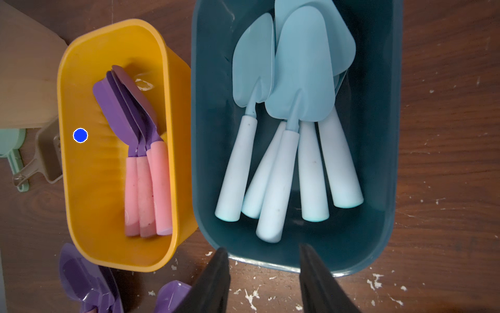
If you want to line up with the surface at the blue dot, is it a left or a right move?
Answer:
left
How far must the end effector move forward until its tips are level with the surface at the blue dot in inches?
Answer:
6.4 inches
